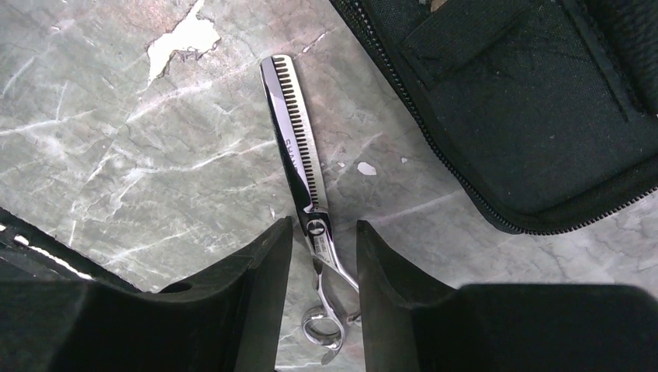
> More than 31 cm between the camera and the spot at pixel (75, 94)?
no
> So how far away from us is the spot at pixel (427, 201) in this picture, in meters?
0.145 m
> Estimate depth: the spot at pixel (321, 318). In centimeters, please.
18.2 cm
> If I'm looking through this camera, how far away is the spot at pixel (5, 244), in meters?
0.166 m
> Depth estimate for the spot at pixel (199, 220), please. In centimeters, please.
15.5 cm
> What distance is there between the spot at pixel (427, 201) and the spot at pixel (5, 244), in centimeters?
20.6 cm
